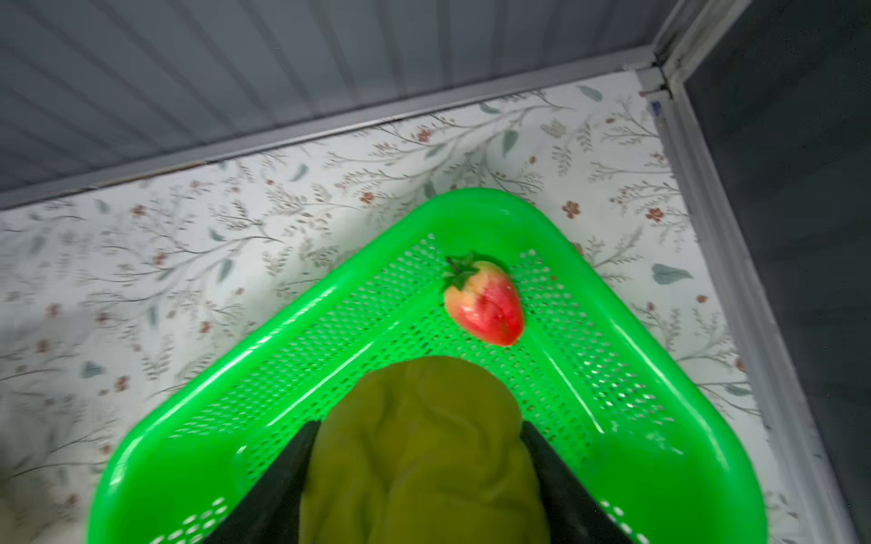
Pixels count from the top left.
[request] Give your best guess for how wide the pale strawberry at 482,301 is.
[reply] 63 mm
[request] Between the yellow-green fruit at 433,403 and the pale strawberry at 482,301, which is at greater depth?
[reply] the pale strawberry
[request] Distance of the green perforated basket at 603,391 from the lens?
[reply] 232 mm
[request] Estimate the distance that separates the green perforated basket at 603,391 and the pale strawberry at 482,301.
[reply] 110 mm
